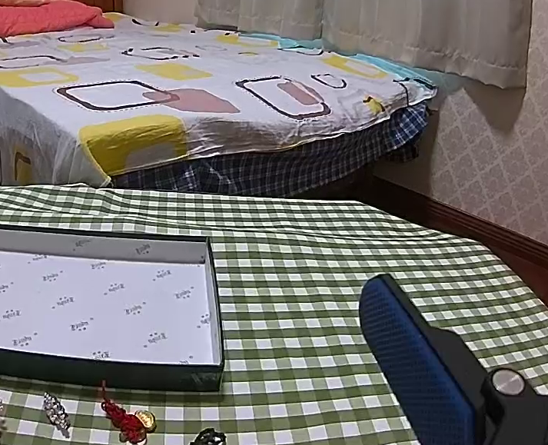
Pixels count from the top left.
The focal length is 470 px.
Depth-wise, which is further back, the spot at pixel (20, 401) or the spot at pixel (280, 17)? Tell me briefly.
Answer: The spot at pixel (280, 17), I'd say.
Along the viewing direction, how far away is the spot at pixel (511, 120)? Give it in centimeters. Tell me briefly.
Answer: Maybe 159.5cm.
Where along the depth axis is the spot at pixel (55, 83), counting from the camera? Give it in centimeters. Tell me briefly.
Answer: Approximately 98.2cm.
Looking at this photo, what's the depth of the spot at pixel (495, 236)? Give it in centimeters. Tell me briefly.
Answer: Close to 176.0cm.
4cm — is the spot at pixel (452, 390) closer than that to the camera?
Answer: no
